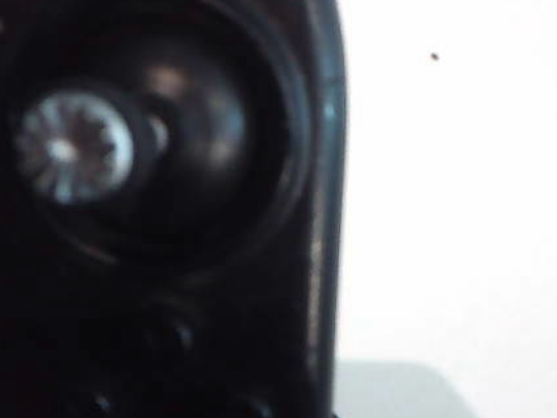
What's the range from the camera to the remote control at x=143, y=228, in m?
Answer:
0.069 metres
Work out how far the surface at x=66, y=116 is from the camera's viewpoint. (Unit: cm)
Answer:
6.2 centimetres
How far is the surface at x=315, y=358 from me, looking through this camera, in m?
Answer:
0.073 metres
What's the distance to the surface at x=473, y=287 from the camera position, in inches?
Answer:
4.2 inches
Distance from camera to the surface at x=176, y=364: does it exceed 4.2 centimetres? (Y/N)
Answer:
Y
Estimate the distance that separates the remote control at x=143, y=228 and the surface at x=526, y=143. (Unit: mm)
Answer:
66 millimetres
